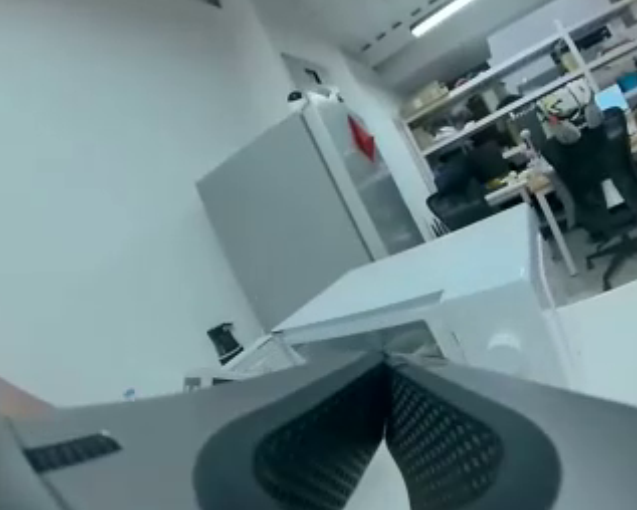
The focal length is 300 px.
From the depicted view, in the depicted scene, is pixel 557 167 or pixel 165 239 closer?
pixel 165 239

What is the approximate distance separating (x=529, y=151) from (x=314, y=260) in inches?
89.31

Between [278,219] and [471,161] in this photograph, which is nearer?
[278,219]

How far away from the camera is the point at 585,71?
1.778m

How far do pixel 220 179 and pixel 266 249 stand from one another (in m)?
0.287

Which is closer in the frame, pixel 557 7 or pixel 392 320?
pixel 392 320

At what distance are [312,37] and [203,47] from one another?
33.80 inches

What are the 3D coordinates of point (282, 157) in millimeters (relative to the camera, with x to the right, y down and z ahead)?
(-114, -287, 885)

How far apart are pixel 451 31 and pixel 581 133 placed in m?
2.590

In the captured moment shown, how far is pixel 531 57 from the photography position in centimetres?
218.8

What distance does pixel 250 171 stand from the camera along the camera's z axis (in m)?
0.952

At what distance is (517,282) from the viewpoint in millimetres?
243

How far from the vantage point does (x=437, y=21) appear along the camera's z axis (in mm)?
2101

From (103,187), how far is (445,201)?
2.104 metres

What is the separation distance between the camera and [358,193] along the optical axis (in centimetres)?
80.6

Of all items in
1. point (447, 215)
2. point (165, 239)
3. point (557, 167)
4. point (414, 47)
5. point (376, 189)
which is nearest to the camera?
point (376, 189)

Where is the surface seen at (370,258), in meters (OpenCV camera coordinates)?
(0.145, 0.010, 0.849)

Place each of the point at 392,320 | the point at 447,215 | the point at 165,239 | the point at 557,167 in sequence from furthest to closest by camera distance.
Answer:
1. the point at 447,215
2. the point at 557,167
3. the point at 165,239
4. the point at 392,320

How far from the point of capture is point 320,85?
1.708 metres

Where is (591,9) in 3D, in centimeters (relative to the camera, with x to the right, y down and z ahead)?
(328.5, -300.4, 200.8)

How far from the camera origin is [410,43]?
3020mm

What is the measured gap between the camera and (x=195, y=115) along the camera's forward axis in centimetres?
128.6

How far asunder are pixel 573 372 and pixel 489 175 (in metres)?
2.713
